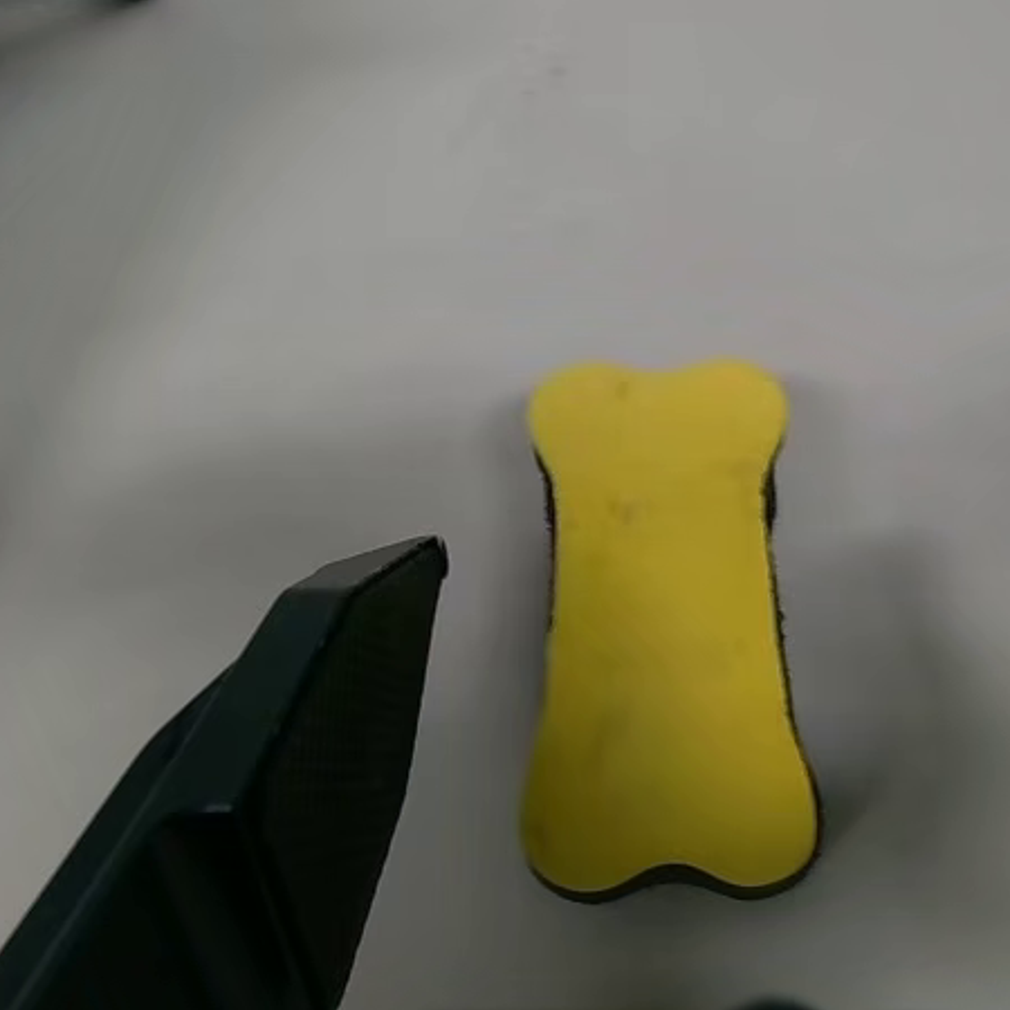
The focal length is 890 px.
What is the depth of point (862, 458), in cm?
13.1
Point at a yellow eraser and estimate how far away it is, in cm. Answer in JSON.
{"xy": [667, 775], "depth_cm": 9.6}
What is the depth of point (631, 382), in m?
0.122
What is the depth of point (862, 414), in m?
0.135
